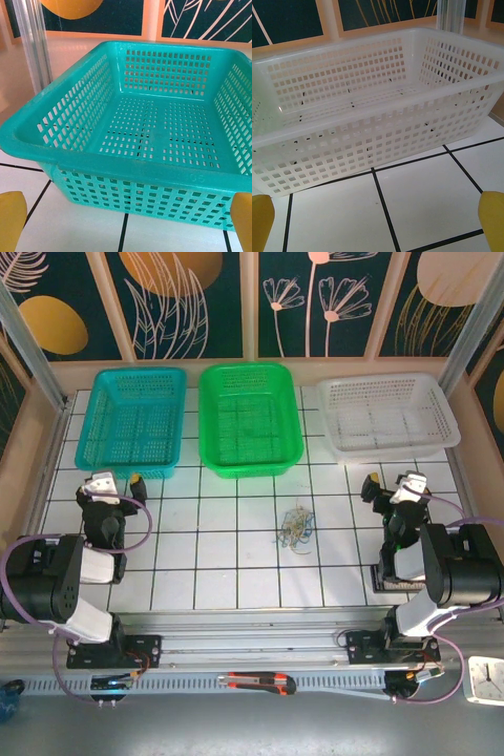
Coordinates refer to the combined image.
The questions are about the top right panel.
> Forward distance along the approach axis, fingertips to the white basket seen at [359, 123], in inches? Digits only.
3.8
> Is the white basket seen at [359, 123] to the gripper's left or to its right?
left
